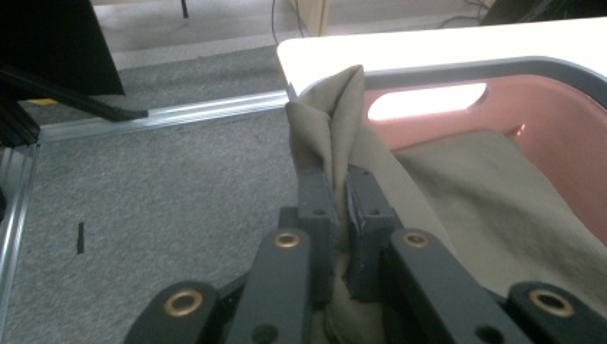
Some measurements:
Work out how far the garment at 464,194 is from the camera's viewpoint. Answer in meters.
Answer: 0.197 m.
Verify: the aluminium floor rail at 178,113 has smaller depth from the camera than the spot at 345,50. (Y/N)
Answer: N
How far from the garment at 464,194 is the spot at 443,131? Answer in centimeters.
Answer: My estimate is 4.8 cm.
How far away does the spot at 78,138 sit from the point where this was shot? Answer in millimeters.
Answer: Looks like 1035 mm.
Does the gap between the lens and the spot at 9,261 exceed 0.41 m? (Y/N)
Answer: Y
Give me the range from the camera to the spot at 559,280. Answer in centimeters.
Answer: I'd say 17.3 cm.
